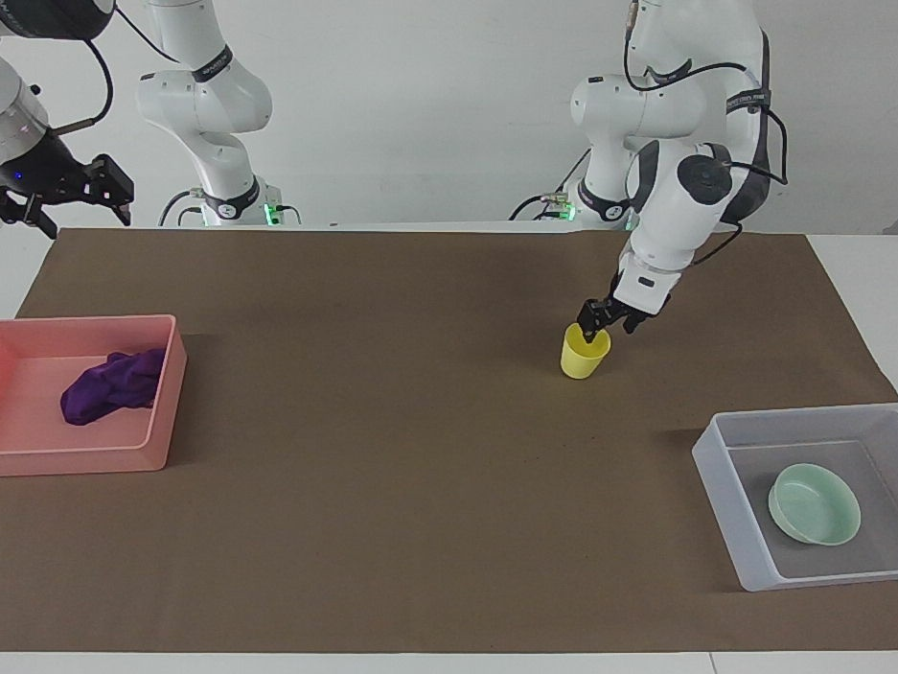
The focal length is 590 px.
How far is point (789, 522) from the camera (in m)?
0.866
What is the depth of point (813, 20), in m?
1.528
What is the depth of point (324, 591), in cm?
82.4
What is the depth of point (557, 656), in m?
0.780
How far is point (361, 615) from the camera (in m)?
0.807
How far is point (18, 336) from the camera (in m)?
0.987
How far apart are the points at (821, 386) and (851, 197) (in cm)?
138.3
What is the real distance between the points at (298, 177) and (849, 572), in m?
1.663
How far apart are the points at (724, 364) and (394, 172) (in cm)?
117.4
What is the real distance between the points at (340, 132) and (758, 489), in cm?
141.0
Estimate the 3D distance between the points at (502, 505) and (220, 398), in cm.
50.1
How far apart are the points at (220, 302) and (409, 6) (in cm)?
90.4
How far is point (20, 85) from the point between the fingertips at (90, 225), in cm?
21.9
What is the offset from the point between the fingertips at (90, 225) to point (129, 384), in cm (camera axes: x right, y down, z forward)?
-5.0, 21.5, 20.7
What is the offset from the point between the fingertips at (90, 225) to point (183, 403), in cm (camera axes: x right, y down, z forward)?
2.1, 24.8, 24.7
